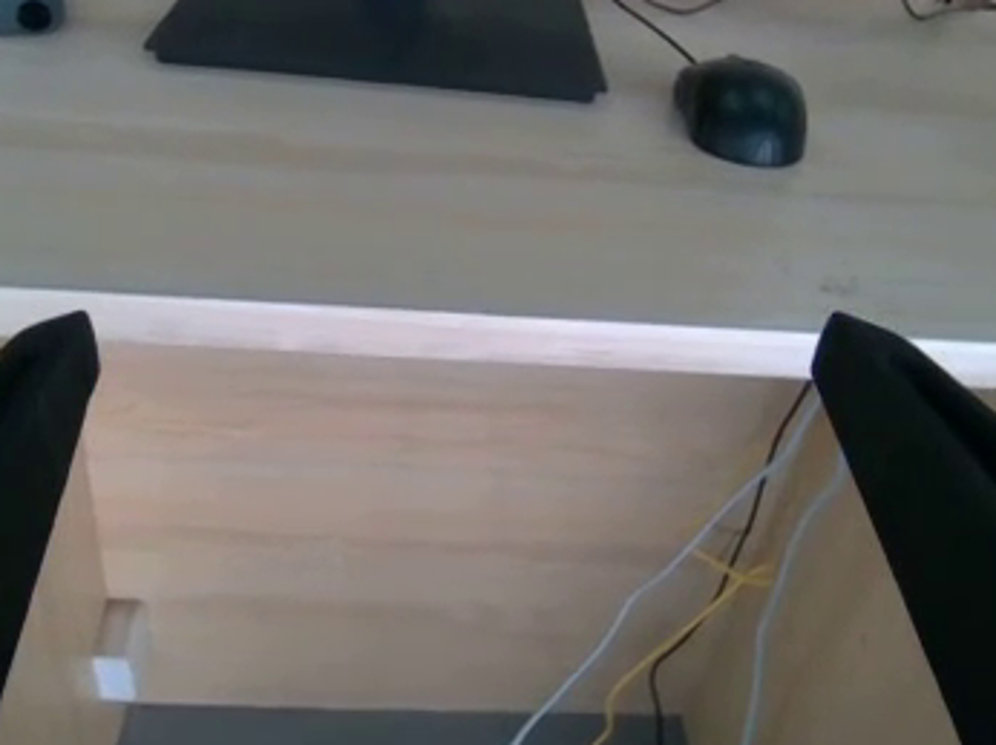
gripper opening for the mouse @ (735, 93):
53 mm
